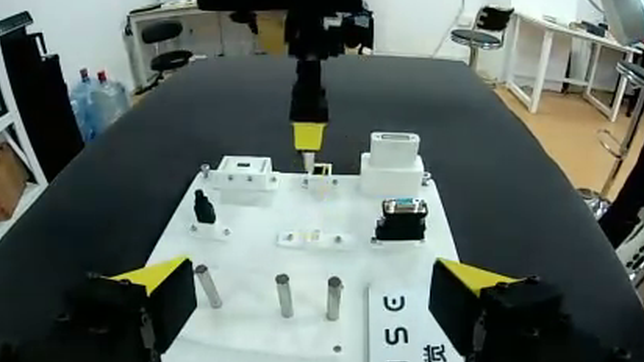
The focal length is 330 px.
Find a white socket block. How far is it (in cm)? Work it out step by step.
Position in the image: (394, 150)
Edges: (371, 150), (418, 150)
Size in the image = 418 - 371 = 47 px
True size ~ 4.4 cm
Depth = focal length * true size / size in the image = 330 * 4.4 / 47 = 30.9 cm
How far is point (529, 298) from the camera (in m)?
0.063
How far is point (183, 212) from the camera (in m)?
0.295
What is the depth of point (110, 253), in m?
0.249
